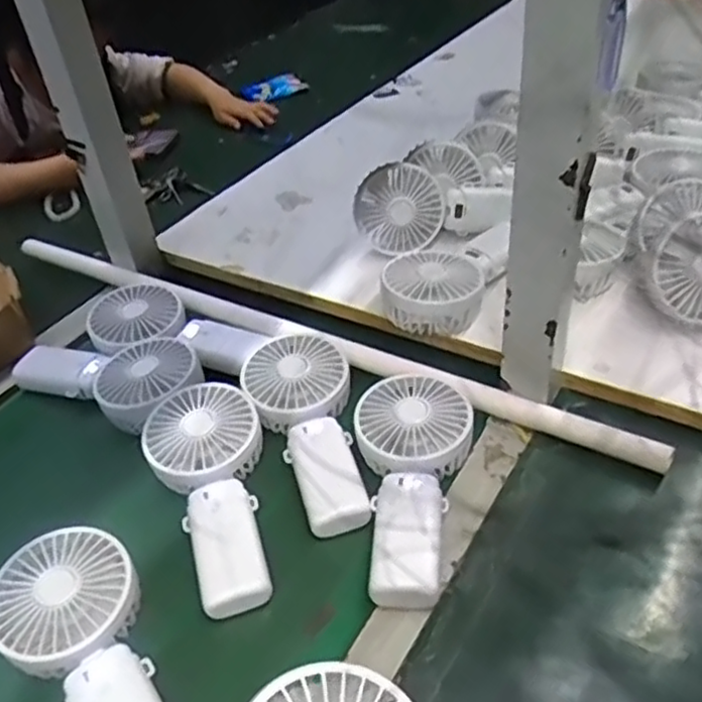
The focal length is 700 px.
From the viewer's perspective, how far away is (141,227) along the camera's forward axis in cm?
71.1

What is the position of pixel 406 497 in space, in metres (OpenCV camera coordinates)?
(0.039, 0.101, 0.483)

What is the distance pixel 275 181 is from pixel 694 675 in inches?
25.01

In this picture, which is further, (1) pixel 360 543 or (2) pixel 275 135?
(2) pixel 275 135

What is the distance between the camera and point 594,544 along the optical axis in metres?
0.468

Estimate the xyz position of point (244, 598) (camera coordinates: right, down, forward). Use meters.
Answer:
(-0.068, 0.158, 0.446)

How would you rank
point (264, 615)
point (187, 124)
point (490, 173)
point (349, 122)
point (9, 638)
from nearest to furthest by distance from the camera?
point (9, 638), point (264, 615), point (490, 173), point (349, 122), point (187, 124)

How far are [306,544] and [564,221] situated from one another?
27.3 centimetres

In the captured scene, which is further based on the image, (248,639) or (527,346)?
(527,346)

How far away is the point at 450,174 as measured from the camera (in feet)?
2.244

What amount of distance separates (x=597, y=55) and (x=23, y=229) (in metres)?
0.739

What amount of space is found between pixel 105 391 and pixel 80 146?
0.770ft

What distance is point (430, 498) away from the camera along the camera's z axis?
0.480 m

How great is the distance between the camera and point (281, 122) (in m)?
1.008

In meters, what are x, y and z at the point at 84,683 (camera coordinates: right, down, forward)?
(-0.153, 0.190, 0.401)

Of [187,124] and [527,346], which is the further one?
[187,124]

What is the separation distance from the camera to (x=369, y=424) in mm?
524

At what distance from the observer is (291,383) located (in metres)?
0.561

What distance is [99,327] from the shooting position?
2.081ft

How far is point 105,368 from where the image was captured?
59.2 centimetres

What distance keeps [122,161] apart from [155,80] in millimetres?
493

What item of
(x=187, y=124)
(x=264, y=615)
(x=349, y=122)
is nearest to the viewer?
(x=264, y=615)

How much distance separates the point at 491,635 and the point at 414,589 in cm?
5.6
